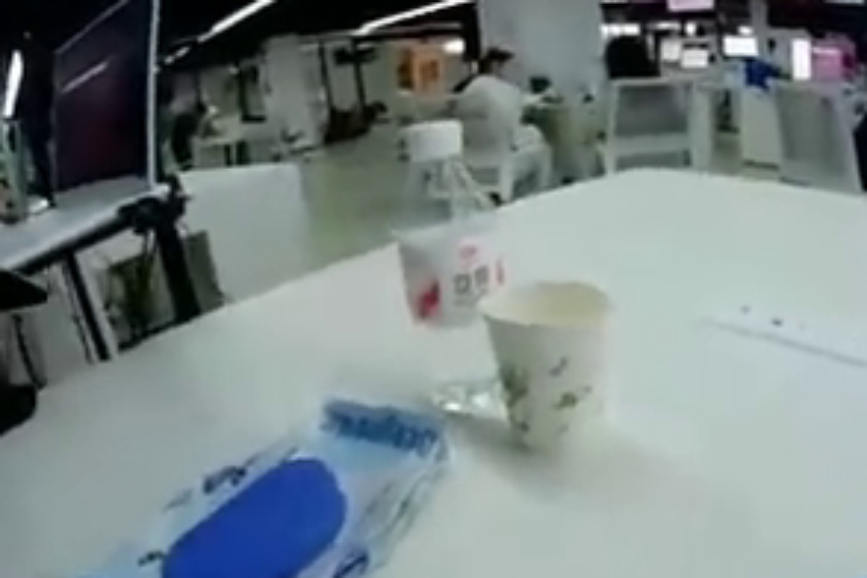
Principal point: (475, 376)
Compute the position of the paper cup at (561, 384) relative to the camera in millimeters. Axis convention: x right, y down, z forward. -> (32, 3, 316)
